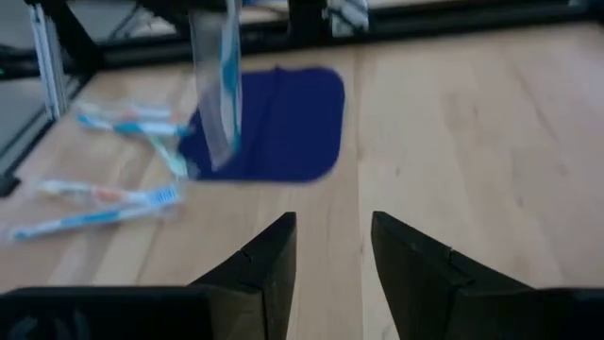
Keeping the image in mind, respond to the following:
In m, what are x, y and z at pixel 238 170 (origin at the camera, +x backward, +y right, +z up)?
(-0.318, -0.067, 0.002)

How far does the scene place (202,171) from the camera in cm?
32.5

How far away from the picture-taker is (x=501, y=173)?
27.0cm

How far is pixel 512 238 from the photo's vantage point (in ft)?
0.766

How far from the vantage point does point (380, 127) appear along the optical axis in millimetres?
327

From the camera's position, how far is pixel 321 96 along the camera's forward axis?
0.369 meters

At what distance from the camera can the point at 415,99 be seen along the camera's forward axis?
0.344 meters

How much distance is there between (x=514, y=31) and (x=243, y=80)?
0.362 m

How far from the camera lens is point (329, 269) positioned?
0.241 meters

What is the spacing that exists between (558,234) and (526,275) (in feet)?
0.148

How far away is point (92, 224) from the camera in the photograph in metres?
0.306

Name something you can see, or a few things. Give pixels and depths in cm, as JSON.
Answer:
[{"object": "dark blue mat", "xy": [282, 123], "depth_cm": 35.1}]

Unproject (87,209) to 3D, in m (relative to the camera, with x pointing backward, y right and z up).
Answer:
(-0.320, -0.227, -0.039)

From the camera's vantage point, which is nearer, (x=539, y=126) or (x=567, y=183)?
(x=567, y=183)

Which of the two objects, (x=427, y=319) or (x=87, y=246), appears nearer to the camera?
(x=427, y=319)

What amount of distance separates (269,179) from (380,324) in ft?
0.527

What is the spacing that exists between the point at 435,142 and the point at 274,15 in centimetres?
33.5

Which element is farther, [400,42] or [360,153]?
[400,42]
